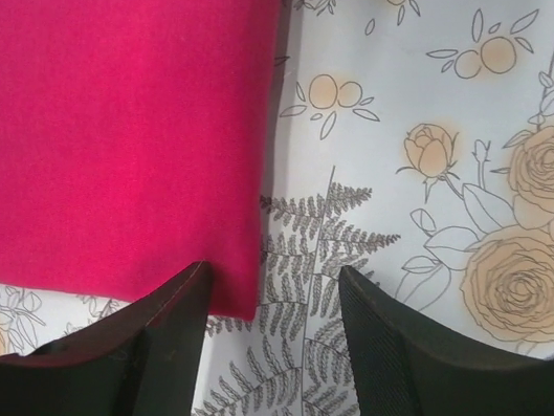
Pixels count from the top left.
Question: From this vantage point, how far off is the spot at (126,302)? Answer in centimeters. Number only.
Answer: 17

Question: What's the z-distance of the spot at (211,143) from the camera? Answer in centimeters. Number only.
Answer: 14

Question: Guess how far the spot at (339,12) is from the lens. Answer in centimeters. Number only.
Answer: 15

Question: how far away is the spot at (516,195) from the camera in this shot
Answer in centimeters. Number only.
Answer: 14

